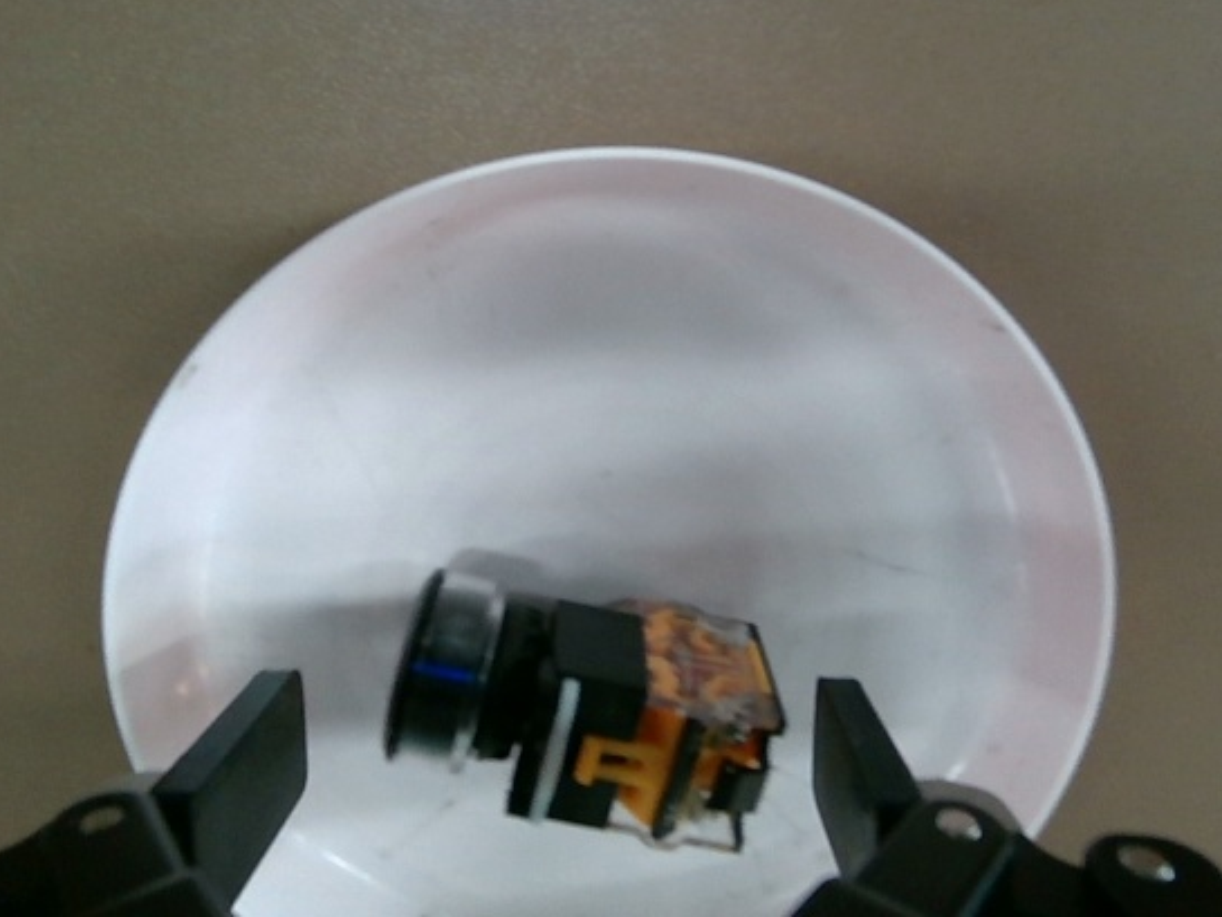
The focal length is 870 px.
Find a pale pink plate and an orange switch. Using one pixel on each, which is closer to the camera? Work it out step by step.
Pale pink plate: at (640, 380), depth ≈ 16.5 cm
Orange switch: at (597, 716), depth ≈ 14.1 cm
Compare the depths: 14.1 < 16.5
Closer: orange switch
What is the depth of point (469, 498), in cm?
17.0
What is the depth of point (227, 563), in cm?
16.6
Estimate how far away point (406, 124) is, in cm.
15.3
